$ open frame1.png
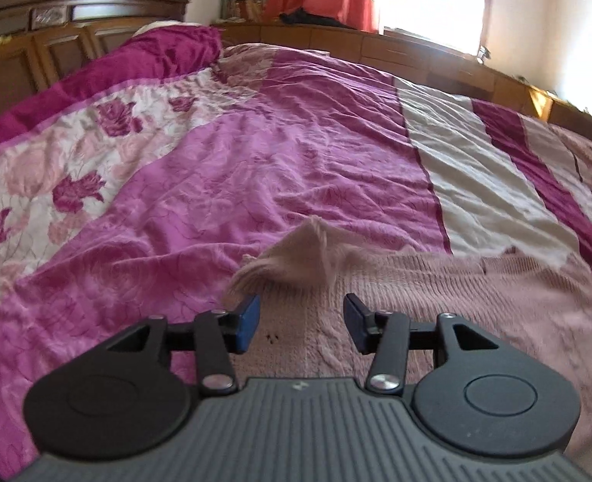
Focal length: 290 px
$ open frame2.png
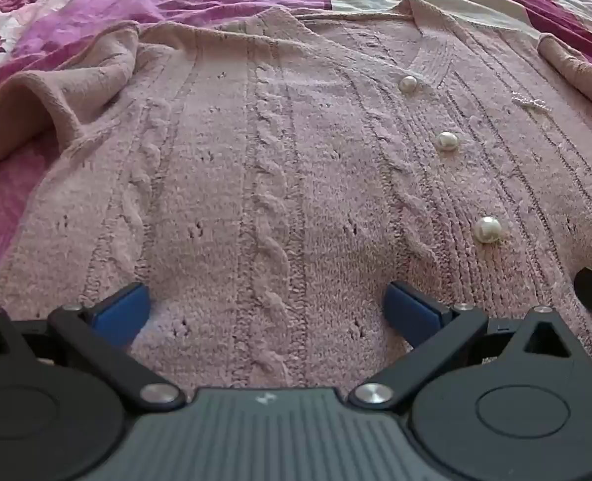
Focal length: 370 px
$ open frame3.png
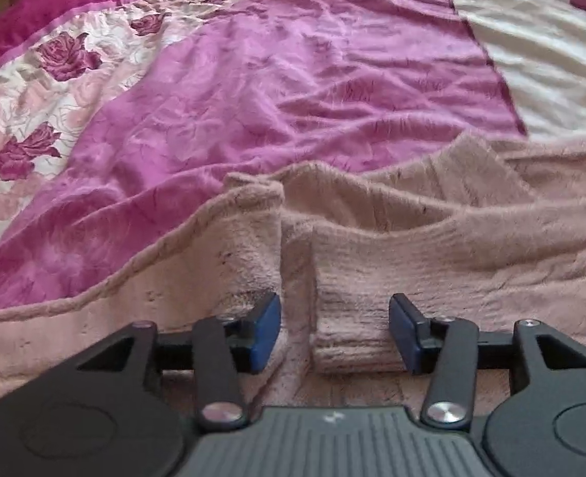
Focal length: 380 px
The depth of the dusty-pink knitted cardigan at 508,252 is 177mm.
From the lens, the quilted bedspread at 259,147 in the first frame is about 439mm away.
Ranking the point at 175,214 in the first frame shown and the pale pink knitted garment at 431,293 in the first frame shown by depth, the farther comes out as the point at 175,214 in the first frame shown.
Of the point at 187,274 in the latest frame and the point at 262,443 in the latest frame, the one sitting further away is the point at 187,274 in the latest frame.
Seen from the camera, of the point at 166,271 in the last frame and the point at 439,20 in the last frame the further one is the point at 439,20 in the last frame.
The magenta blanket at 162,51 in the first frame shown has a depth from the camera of 686mm.
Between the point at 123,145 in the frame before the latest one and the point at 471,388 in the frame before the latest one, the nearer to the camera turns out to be the point at 471,388 in the frame before the latest one.
